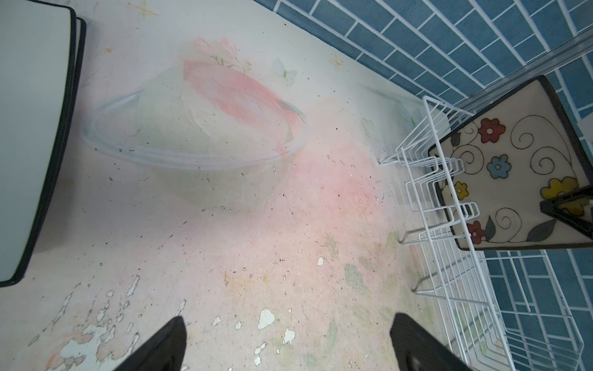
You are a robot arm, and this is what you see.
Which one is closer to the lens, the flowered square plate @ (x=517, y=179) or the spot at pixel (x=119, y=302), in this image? That would be the spot at pixel (x=119, y=302).
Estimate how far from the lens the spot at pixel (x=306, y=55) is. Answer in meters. The spot at pixel (x=306, y=55) sits about 0.408 meters away.
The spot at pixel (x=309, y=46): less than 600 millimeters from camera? Yes
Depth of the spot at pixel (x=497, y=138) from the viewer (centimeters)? Roughly 37.5 centimeters from the viewpoint.
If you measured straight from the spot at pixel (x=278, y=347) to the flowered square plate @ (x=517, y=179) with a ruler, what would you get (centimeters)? Roughly 43.2 centimeters.
